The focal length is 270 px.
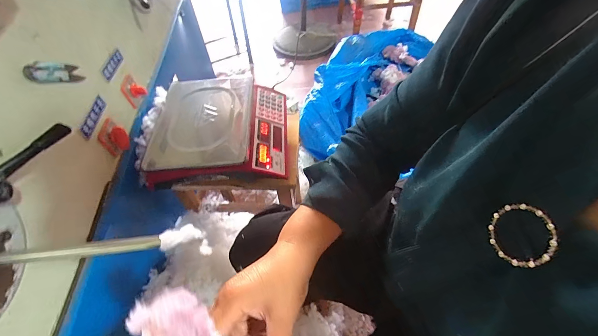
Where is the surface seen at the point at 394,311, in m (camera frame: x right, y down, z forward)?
(0.106, 0.160, 0.306)

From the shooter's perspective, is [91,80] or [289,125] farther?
[289,125]

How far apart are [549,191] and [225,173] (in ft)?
1.82

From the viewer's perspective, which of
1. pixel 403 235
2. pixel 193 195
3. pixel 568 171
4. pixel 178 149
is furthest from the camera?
pixel 193 195

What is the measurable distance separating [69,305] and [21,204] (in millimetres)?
171

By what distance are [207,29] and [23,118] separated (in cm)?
141.9

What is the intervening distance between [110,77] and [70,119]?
150 mm

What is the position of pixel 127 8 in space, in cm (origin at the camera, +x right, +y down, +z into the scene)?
(-40.7, -38.0, 65.3)

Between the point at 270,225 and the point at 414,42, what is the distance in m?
1.58

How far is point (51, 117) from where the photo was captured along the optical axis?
43.0 cm

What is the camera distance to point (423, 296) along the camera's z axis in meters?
0.24

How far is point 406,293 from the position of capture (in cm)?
26.2

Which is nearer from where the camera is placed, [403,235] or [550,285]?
[550,285]

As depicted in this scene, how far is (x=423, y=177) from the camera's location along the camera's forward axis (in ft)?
0.80

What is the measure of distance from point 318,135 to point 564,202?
1.03 meters

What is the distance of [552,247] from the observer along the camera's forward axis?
0.491 ft

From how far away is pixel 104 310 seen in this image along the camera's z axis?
1.676 feet

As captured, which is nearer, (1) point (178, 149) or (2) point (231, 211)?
(1) point (178, 149)

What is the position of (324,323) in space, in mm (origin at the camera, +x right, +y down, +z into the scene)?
(75, 450, 793)

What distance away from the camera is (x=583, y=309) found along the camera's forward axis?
0.444ft

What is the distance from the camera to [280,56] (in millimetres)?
1726

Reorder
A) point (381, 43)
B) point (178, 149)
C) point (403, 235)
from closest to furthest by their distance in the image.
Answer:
point (403, 235)
point (178, 149)
point (381, 43)

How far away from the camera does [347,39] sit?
1.59 metres
